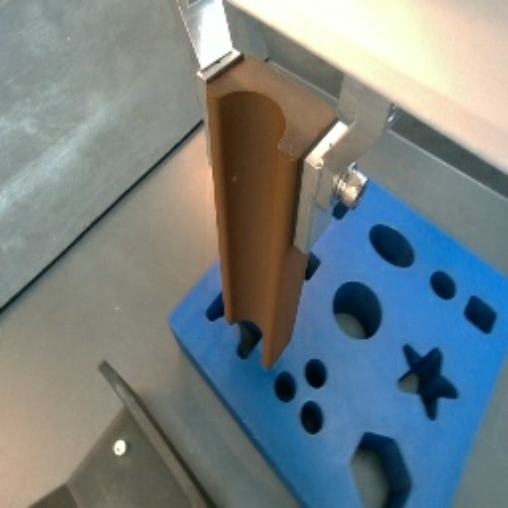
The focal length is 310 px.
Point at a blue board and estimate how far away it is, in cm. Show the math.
Location: (389, 397)
Edges: (254, 443), (487, 268)
Apparent size = sqrt((487 - 254)**2 + (443 - 268)**2) = 291 px
Physical size ~ 23.8 cm
Depth = focal length * physical size / apparent size = 310 * 23.8 / 291 = 25.4 cm
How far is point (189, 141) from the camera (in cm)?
44.0
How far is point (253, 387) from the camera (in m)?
0.245
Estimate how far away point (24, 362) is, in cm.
31.6
